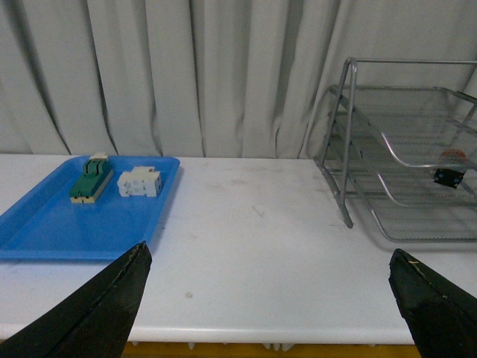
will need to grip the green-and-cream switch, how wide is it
~5.5cm

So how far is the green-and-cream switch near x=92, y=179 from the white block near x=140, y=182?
~10.8cm

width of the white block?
~8.5cm

